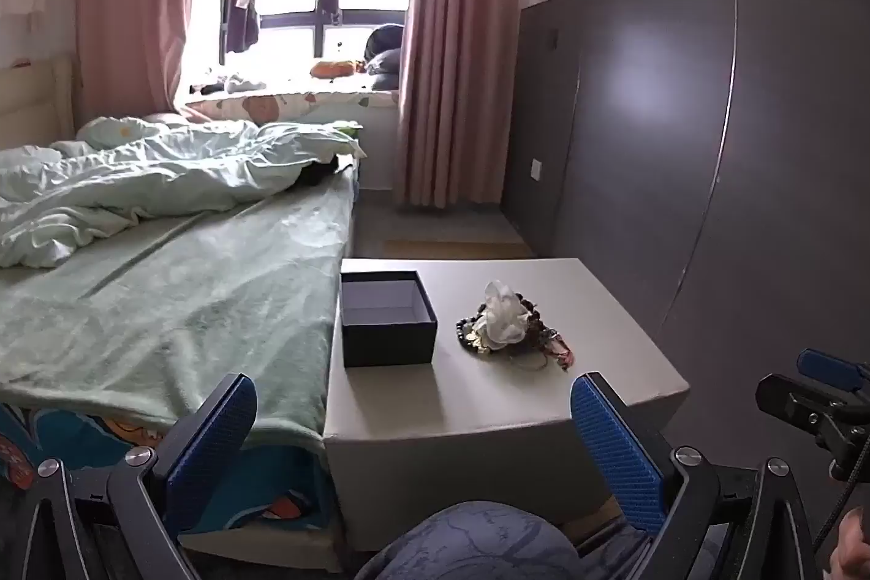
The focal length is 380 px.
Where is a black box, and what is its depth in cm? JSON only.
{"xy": [393, 335], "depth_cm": 39.7}
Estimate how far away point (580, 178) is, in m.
1.255
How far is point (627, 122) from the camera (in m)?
0.949
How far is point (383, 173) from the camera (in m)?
2.053
